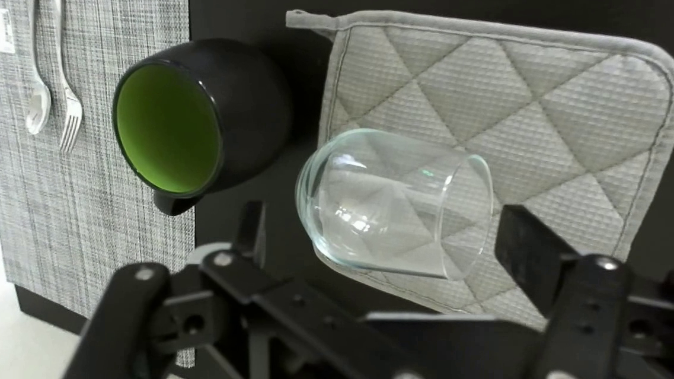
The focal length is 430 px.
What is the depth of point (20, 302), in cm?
63.6
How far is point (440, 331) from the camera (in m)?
0.091
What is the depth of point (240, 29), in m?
0.343
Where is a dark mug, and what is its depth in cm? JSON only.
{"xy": [203, 98], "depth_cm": 24.9}
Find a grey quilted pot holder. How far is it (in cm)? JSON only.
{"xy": [548, 99], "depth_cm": 26.1}
